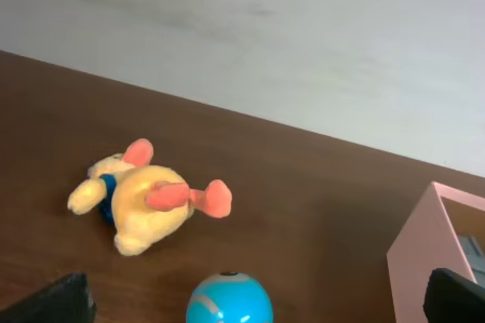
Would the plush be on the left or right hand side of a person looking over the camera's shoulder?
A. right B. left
B. left
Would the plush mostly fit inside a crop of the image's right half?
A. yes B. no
B. no
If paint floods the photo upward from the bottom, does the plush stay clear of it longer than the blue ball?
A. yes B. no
A. yes
